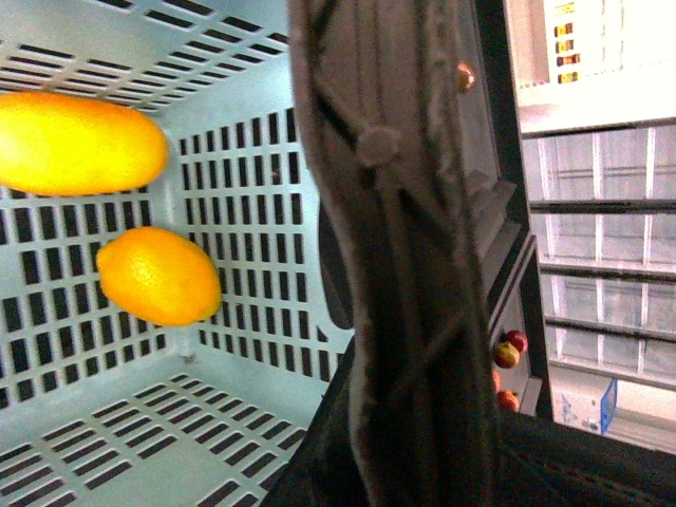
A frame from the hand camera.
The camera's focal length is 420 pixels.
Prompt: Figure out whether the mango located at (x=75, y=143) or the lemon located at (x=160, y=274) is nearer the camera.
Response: mango

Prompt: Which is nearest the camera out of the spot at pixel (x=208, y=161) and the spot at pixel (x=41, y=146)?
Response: spot at pixel (x=41, y=146)

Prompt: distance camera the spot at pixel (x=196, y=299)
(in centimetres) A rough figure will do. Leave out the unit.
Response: 29

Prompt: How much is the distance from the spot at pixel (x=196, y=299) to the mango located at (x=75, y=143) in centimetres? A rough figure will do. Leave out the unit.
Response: 12

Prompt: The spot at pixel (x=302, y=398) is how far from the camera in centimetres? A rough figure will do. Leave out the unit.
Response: 29

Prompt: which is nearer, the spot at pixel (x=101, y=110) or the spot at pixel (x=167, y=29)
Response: spot at pixel (x=167, y=29)

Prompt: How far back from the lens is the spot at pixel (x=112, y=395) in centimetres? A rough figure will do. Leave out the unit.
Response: 30

